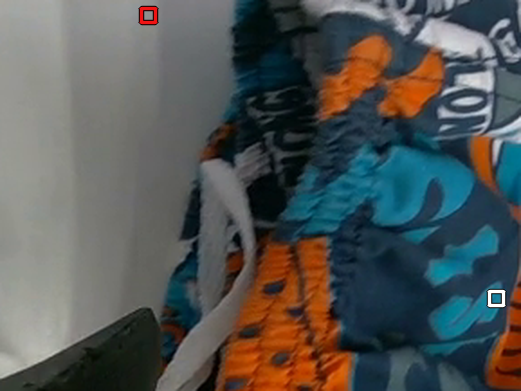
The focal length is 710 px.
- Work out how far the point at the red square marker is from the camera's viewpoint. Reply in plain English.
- The distance from the camera to the point at the red square marker is 20 centimetres.
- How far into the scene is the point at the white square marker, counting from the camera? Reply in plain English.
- From the lens, the point at the white square marker is about 23 centimetres away.
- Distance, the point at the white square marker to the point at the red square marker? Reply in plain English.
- The real-world distance between the point at the white square marker and the point at the red square marker is approximately 14 centimetres.
